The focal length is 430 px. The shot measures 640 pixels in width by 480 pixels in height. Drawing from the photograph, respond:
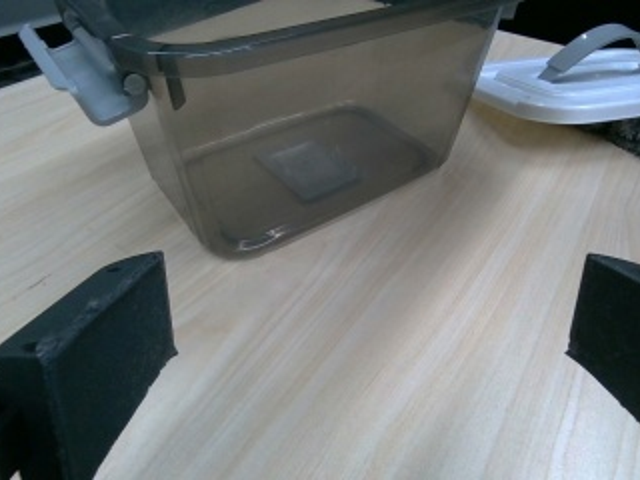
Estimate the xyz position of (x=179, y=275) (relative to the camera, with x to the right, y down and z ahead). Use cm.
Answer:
(-8.0, 2.0, 24.8)

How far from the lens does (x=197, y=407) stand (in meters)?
0.192

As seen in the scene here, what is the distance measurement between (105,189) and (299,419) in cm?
21.4

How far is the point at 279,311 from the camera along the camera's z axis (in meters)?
0.231

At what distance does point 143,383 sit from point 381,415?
0.445ft

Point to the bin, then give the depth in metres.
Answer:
(309,131), 0.218 metres

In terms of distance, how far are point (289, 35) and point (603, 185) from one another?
269 millimetres

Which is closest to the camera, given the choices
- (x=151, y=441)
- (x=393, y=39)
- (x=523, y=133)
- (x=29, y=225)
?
(x=151, y=441)

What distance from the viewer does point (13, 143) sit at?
1.135 feet

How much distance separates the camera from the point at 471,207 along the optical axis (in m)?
0.295

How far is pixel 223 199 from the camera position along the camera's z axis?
22.3 cm

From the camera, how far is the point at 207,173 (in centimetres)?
20.9

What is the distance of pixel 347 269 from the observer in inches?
9.93

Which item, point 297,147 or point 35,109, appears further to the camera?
point 35,109

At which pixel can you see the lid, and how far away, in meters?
(611,85), 0.345 meters

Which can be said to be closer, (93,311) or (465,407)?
(93,311)

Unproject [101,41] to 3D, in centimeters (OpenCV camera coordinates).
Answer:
(-8.6, -7.8, 17.1)

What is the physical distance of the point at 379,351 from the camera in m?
0.213

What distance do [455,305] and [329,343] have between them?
0.238ft
